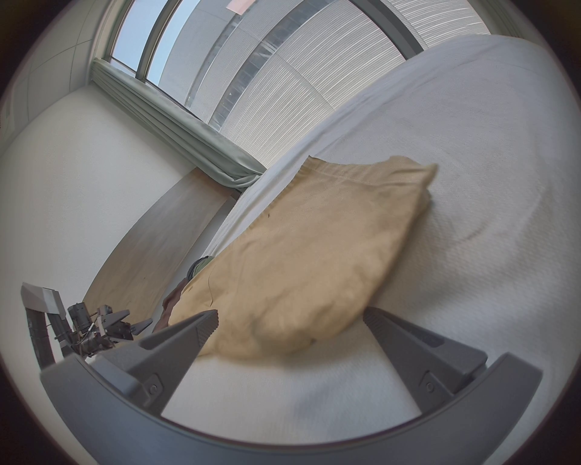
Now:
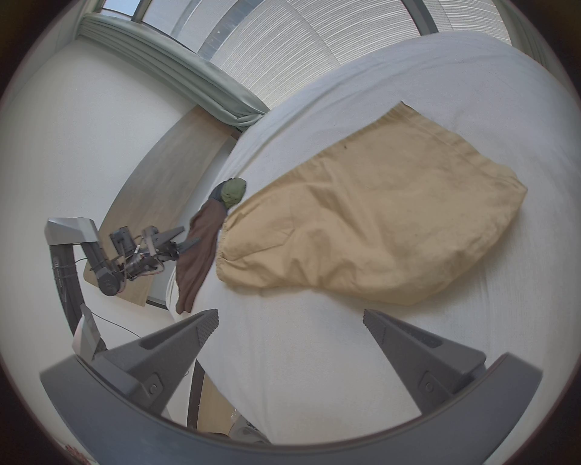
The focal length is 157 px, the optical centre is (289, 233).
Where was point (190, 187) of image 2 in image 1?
[183, 253]
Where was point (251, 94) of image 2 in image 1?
[247, 155]
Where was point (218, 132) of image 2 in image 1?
[216, 194]
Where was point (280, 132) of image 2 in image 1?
[259, 201]
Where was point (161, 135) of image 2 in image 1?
[159, 197]
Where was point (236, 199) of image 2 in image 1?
hidden
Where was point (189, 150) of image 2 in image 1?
[185, 213]
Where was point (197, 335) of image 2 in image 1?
on the gripper
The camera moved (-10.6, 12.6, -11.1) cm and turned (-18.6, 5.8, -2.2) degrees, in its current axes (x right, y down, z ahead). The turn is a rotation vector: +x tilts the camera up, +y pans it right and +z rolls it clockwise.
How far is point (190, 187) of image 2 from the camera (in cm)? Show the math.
Same point in image 1: (183, 253)
Lens distortion: too large to triangulate
Depth: about 89.7 cm
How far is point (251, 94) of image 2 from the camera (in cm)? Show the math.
Same point in image 1: (247, 155)
Lens distortion: too large to triangulate
Depth: about 95.2 cm
